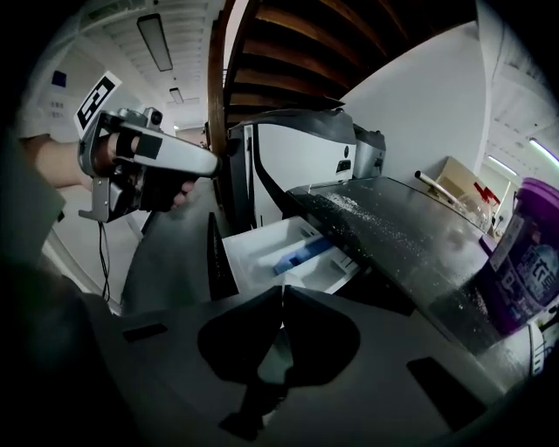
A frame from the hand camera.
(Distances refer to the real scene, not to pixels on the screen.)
The direct distance between pixel (193,120) and pixel (344,261) works out to five thousand three hundred sixty-five millimetres.
The camera depth at pixel (377,235) is one hundred fifty-six millimetres.
Out of pixel (344,261) and pixel (260,221), closest to the camera is pixel (344,261).
